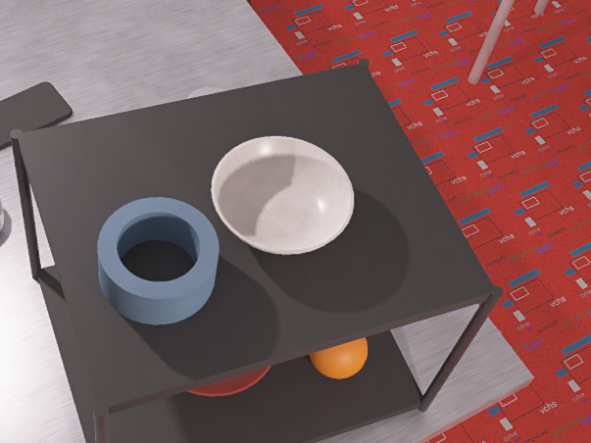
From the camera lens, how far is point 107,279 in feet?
2.751

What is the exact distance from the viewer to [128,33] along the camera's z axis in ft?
4.785

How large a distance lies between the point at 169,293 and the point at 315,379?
374 millimetres

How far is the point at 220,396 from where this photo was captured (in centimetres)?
112.2

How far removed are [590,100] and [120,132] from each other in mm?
1892

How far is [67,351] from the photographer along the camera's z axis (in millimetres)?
1124

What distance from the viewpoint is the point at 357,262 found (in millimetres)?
937

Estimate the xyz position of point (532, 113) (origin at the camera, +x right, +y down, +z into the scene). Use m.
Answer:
(0.626, -0.286, 2.528)

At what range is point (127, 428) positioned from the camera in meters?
1.082

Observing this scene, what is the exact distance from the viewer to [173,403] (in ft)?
3.635

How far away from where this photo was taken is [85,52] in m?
1.424

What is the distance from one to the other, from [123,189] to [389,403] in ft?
1.426

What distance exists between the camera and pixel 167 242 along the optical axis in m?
0.916

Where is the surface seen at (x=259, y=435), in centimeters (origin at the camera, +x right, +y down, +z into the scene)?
(-4.2, 25.0, 110.1)

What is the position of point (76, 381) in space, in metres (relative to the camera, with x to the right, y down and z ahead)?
(-0.258, 0.189, 1.104)
